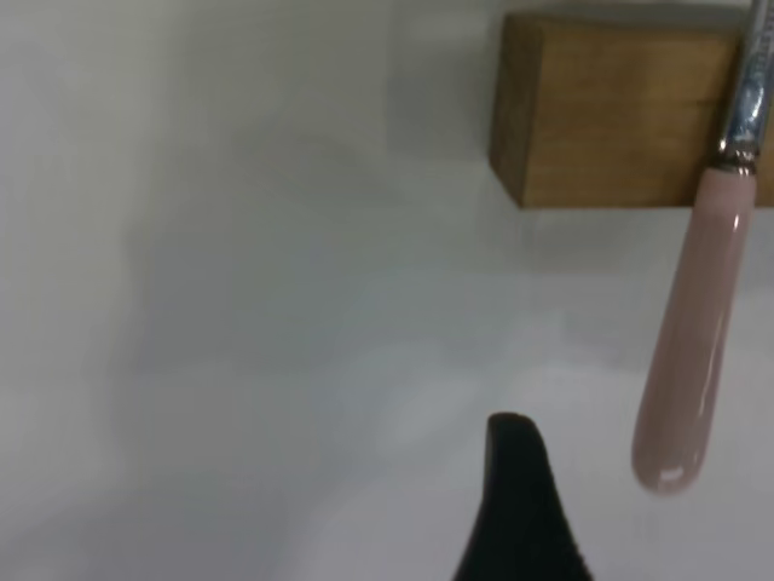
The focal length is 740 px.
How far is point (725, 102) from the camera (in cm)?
14.0
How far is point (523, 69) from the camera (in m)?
0.145
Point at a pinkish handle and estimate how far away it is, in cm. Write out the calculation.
Location: (681, 387)
Endpoints: (660, 492), (724, 172)
Size in pixels = √((724 − 660)² + (492 − 172)²) = 326 px
Real size ≈ 5.9 cm
Distance from the camera = focal length × real size / size in pixels = 740 × 5.9 / 326 = 13.4 cm
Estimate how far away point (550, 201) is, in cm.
14.5
